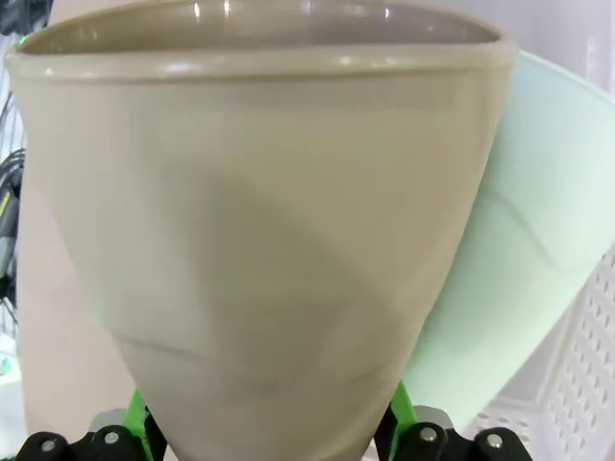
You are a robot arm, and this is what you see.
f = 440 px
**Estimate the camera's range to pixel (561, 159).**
It's 4.2 in away.

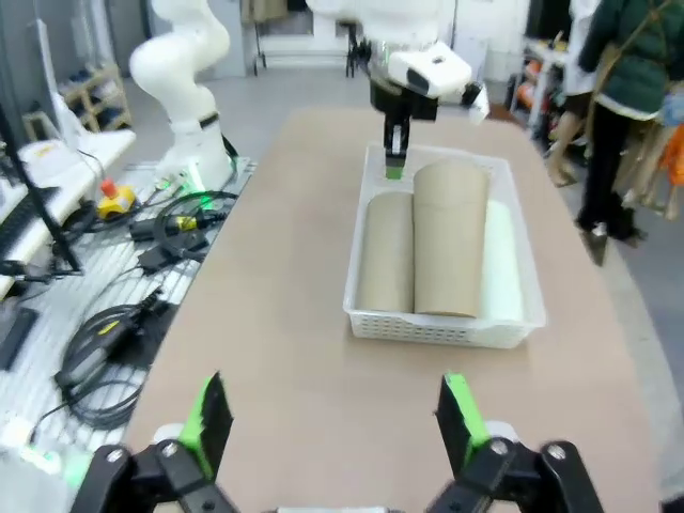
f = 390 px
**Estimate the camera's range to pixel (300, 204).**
It's 24.3 in away.

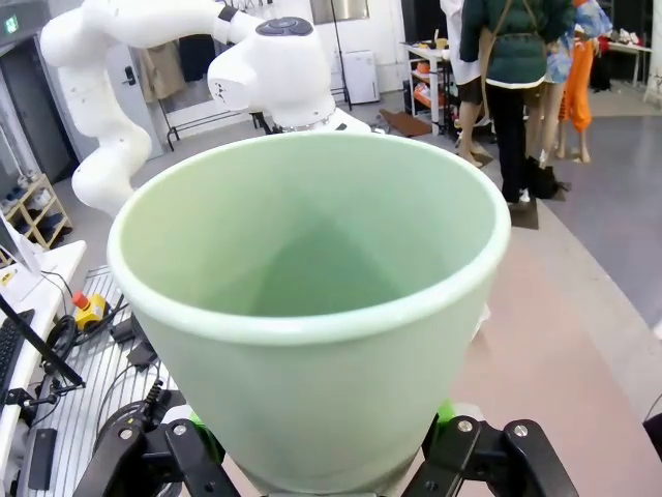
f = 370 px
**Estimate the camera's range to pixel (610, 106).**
It's 122.2 in away.

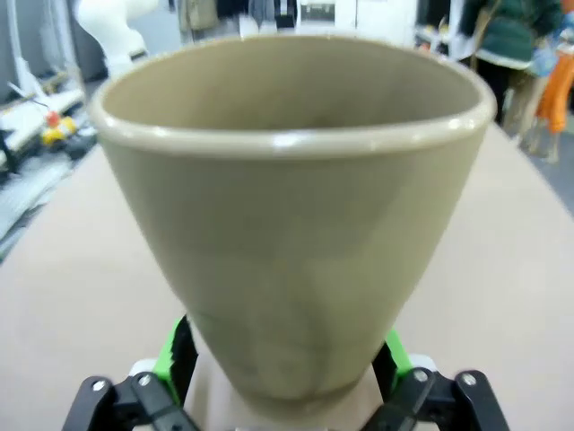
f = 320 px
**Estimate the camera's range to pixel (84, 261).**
It's 9.2 in away.

